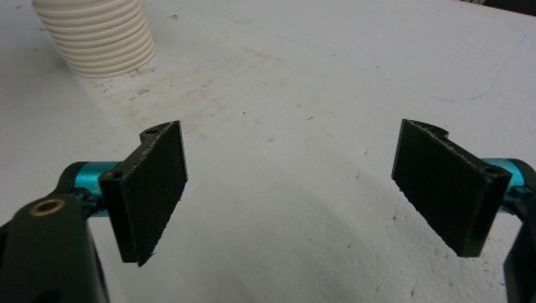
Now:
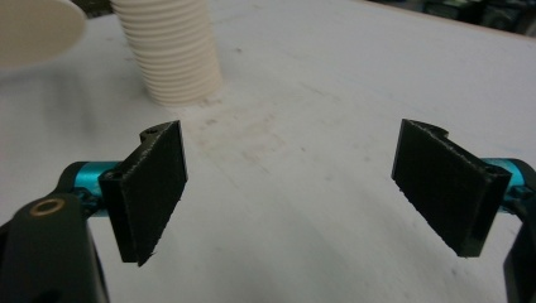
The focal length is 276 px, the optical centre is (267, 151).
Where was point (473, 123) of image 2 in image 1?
[412, 77]
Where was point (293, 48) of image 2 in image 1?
[235, 13]
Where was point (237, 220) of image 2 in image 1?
hidden
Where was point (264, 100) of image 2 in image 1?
[203, 66]
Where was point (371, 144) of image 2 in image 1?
[314, 103]
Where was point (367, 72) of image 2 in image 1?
[311, 34]
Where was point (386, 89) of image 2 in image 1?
[329, 49]
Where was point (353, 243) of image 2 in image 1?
[296, 201]
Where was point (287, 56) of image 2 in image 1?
[228, 21]
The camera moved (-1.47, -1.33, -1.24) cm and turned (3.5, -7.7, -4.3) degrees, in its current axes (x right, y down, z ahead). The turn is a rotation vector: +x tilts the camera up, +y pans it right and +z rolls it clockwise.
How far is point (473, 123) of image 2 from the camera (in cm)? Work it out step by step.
In image 1: (412, 77)
Lens distortion: small
Without the rotation = (412, 77) rotated by (-3.5, 7.7, 4.3) degrees = (466, 102)
Shift in y = 102 - 123 = -21 px
Pixels from centre = 102 - 151 = -49 px
Depth = (focal length · move down - pixels from centre · move ahead) / shift = (276 · (-1.33) - (-49) · (-1.24)) / (-21) = (-367.08 - 60.76) / (-21) = -427.84 / (-21) = 20.4 cm
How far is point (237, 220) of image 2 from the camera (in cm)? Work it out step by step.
In image 1: hidden, so can't triangulate
Estimated depth ≈ 15.9 cm
